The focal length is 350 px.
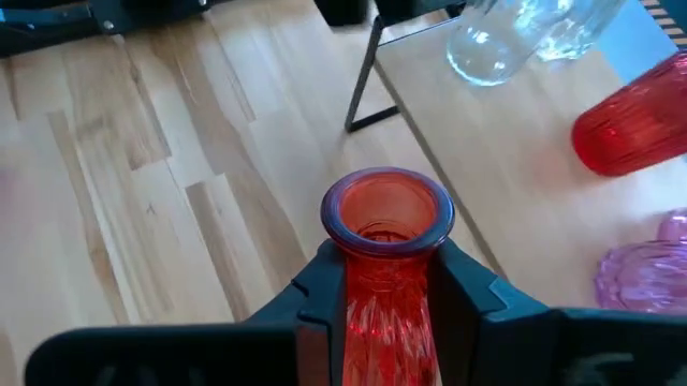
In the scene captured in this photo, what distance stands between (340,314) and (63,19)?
0.494 metres

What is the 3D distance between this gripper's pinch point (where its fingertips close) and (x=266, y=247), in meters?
0.276

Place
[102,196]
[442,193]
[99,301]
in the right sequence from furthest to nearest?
1. [102,196]
2. [99,301]
3. [442,193]

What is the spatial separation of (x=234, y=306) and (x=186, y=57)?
0.297m

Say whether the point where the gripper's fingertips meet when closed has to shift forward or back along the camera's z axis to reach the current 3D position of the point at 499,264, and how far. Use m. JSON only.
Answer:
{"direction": "forward", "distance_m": 0.131}

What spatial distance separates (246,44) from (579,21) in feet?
1.156

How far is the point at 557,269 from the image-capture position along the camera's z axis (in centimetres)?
24.4

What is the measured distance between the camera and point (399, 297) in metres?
0.097

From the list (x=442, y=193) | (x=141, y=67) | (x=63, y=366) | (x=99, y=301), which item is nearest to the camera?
(x=63, y=366)

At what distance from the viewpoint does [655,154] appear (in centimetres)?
23.4

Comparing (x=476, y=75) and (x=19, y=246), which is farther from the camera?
(x=19, y=246)

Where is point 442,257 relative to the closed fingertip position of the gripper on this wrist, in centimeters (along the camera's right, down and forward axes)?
(1.3, -0.2, -2.2)

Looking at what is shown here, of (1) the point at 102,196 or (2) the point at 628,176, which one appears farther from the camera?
(1) the point at 102,196

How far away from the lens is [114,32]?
1.273ft

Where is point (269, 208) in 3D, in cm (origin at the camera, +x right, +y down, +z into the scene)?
(-8.7, 1.7, 37.7)

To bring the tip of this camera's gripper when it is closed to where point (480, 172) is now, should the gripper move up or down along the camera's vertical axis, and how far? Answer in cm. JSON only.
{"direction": "up", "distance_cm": 3.4}

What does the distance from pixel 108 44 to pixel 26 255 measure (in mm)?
249

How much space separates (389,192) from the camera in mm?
107

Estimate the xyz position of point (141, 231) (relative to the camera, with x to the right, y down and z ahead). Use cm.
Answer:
(-21.3, 3.9, 35.2)

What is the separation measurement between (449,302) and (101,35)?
0.505 m

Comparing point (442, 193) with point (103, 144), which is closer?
point (442, 193)

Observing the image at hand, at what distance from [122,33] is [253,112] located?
0.612ft

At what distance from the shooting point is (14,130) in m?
0.363

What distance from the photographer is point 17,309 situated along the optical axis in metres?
0.317

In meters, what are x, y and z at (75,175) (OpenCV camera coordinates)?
(-0.286, -0.018, 0.359)

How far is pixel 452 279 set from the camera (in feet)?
0.248

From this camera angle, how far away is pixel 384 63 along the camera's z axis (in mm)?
275
